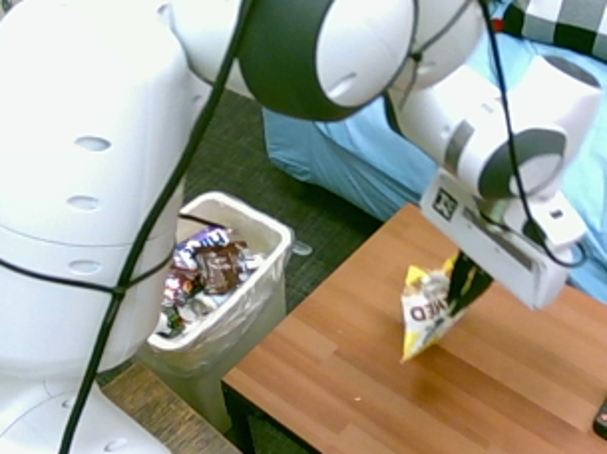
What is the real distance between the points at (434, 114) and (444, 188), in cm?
18.3
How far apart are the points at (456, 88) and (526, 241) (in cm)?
19.3
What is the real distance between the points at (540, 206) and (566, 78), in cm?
14.4
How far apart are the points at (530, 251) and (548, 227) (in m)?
0.040
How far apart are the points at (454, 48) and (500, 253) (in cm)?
39.1
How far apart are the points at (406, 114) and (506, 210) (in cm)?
15.6
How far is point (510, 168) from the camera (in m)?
0.720
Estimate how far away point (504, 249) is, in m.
0.877
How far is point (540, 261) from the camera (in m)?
0.837
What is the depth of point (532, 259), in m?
0.854
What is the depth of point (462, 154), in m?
0.737
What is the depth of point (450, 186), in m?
0.917
